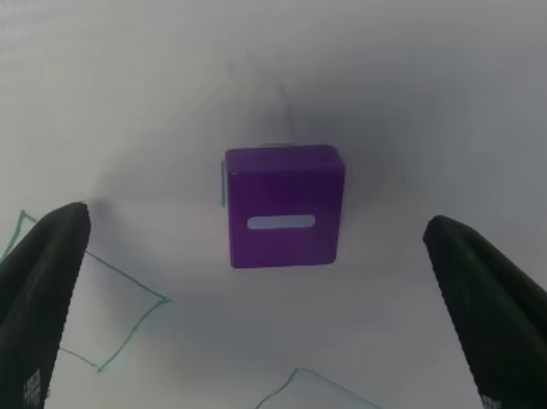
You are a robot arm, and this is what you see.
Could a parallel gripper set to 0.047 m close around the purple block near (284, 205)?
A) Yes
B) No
A) Yes
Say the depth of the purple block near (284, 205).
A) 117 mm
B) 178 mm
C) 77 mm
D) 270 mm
A) 117 mm
